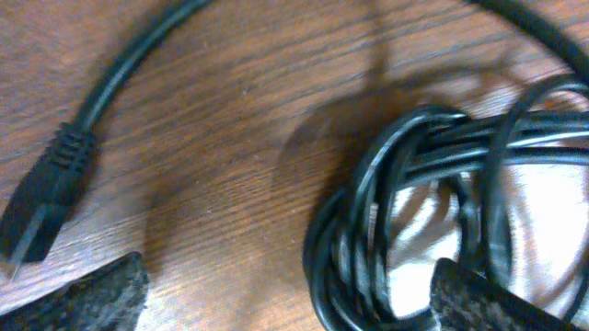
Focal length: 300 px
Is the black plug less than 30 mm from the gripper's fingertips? No.
